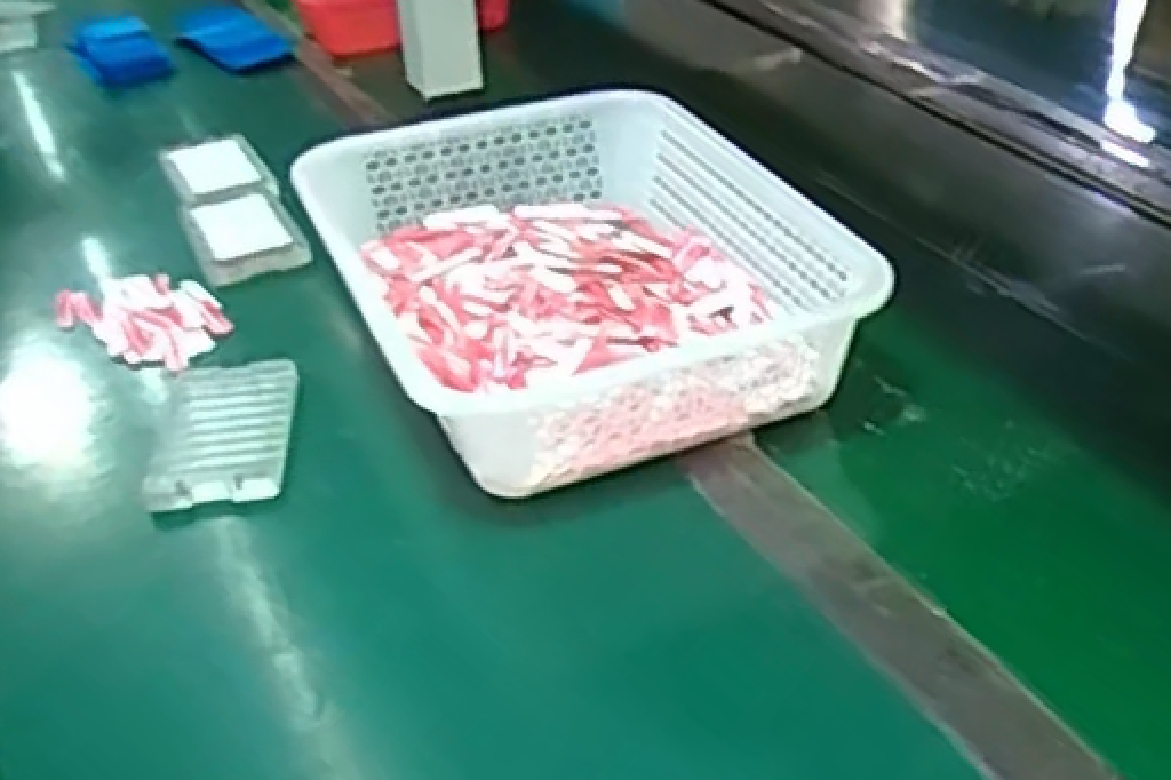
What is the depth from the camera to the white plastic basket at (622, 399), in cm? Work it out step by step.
Edges: (400, 388), (868, 243)
Actual size across the line of sight ≈ 30.2 cm
Apparent size = √((868 − 400)² + (388 − 243)²) = 490 px
Focal length ≈ 1330 px
Distance from the camera = focal length × actual size / apparent size = 1330 × 30.2 / 490 = 82.0 cm
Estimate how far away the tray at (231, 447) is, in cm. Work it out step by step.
Edges: (154, 445), (290, 445)
Actual size across the line of sight ≈ 7.5 cm
Apparent size = 290 − 154 = 136 px
Distance from the camera = focal length × actual size / apparent size = 1330 × 7.5 / 136 = 73.3 cm
